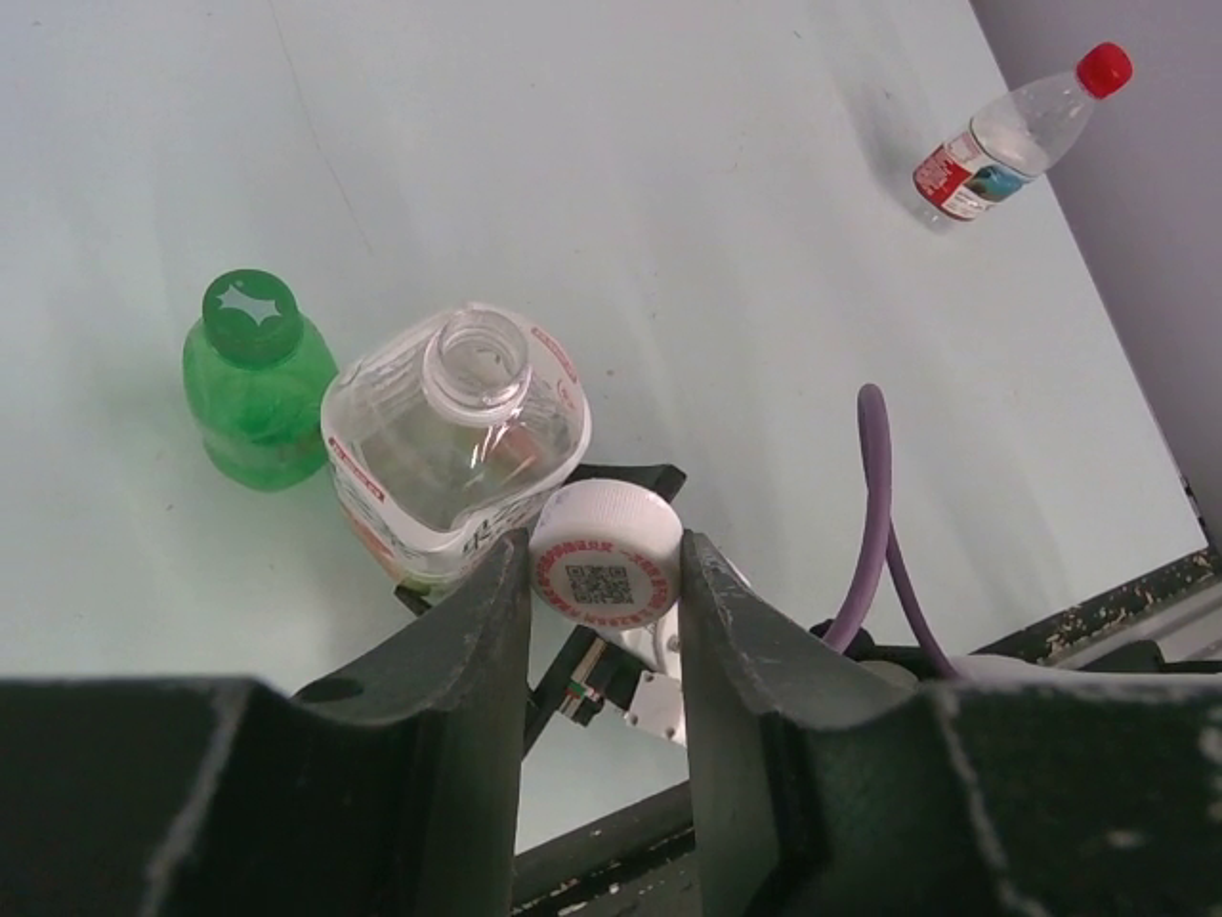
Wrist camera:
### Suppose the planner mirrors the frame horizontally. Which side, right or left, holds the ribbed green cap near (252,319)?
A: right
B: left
A

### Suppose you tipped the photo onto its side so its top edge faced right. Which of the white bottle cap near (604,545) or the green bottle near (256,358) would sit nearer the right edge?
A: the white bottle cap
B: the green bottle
B

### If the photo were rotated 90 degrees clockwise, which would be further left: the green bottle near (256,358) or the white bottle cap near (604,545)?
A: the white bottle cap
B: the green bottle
A

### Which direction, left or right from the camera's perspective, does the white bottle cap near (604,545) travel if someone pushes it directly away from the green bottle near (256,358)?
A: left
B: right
B

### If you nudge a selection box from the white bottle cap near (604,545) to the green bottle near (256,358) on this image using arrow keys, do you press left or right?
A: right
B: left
B

